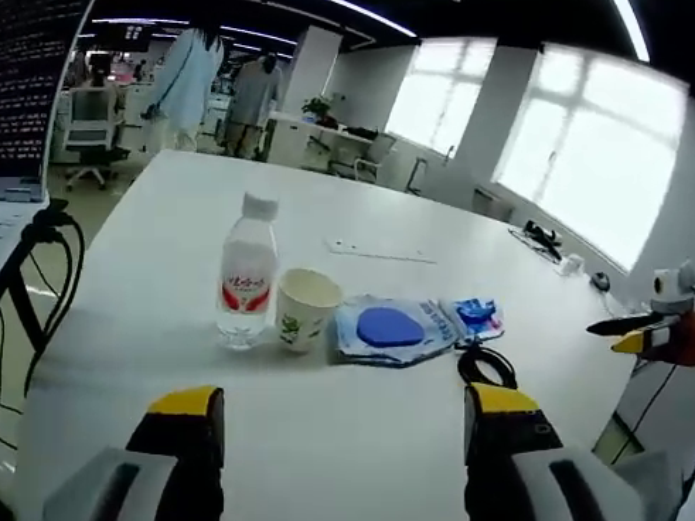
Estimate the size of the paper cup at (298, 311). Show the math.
Actual size: about 9.0 cm
Endpoints: (282, 342), (319, 274)
Size in the image = sqrt((319 - 282)^2 + (342 - 274)^2) = 77 px
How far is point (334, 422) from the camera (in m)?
0.270
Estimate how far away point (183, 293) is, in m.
0.352
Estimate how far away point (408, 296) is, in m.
0.533
